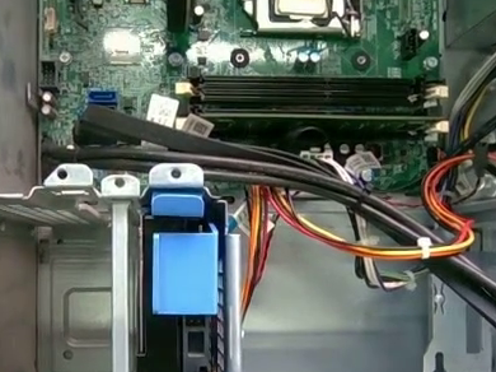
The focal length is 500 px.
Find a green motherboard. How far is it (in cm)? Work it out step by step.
Pixel: (107, 41)
Edges: (40, 42), (439, 42)
Apparent size = 439 - 40 = 399 px
Real size ~ 24.7 cm
Distance from the camera = focal length * real size / apparent size = 500 * 24.7 / 399 = 31.0 cm
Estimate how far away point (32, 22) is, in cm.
29.2
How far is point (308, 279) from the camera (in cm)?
32.2
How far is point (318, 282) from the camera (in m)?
0.323
